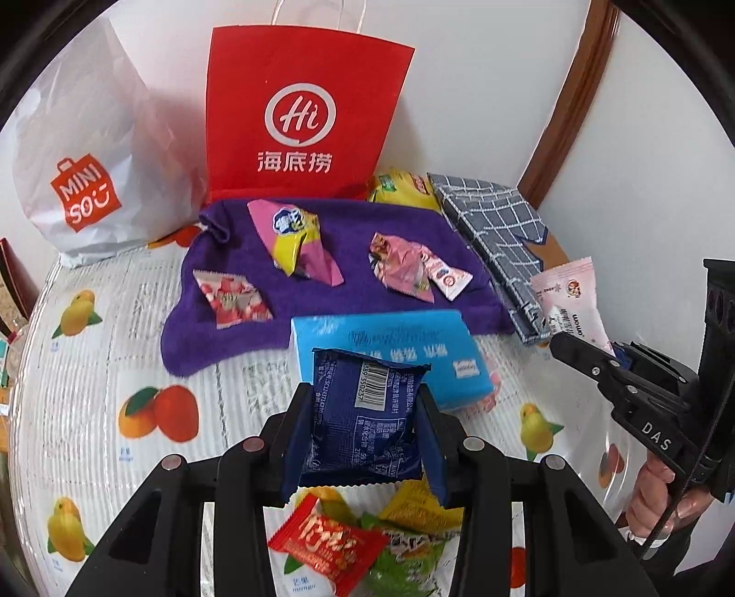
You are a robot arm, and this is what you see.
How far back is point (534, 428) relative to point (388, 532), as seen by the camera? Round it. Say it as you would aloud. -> Ten centimetres.
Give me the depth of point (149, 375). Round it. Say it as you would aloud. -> Twenty centimetres.
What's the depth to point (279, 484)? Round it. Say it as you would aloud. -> Six centimetres.
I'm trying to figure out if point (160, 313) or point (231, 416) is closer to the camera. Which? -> Point (231, 416).
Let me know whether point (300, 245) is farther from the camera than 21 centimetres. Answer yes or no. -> Yes.
